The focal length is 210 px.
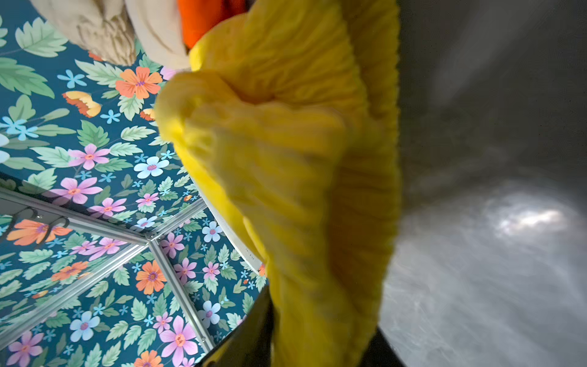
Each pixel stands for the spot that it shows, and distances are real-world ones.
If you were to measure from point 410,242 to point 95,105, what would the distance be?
23.44 inches

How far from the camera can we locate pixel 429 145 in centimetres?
7.1

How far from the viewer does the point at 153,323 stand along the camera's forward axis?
2.539ft

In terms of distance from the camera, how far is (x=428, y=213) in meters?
0.088

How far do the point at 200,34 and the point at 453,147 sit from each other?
126mm

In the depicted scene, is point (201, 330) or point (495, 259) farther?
point (201, 330)

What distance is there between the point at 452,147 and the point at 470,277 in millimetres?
61

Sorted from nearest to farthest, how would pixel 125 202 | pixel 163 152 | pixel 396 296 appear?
pixel 396 296 < pixel 163 152 < pixel 125 202

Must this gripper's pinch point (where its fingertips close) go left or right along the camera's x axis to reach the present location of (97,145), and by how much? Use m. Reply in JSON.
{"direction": "left", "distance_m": 0.484}

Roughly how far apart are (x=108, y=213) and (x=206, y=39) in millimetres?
799

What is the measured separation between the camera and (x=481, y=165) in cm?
6.2

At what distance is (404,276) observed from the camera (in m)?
0.135

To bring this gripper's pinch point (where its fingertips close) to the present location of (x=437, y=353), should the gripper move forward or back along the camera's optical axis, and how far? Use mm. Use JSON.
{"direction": "forward", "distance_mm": 67}

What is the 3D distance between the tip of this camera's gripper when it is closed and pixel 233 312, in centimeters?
91.3

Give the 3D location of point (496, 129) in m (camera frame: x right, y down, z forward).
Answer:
(0.050, -0.012, 0.054)

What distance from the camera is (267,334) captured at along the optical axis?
73 millimetres

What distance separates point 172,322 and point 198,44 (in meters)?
1.005

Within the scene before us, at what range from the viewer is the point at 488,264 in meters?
0.079

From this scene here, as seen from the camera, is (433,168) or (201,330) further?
(201,330)

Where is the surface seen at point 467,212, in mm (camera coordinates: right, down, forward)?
(58, 12, 74)

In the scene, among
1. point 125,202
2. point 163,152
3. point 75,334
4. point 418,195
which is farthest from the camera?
point 75,334

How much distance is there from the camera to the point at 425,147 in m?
0.073

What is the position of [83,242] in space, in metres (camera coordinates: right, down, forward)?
(-0.700, 0.189, 0.640)

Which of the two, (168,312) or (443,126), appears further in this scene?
(168,312)

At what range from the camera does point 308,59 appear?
62 millimetres

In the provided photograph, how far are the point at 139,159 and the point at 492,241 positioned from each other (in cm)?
73.5

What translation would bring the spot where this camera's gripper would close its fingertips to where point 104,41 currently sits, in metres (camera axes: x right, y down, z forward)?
(-0.148, -0.144, 0.056)
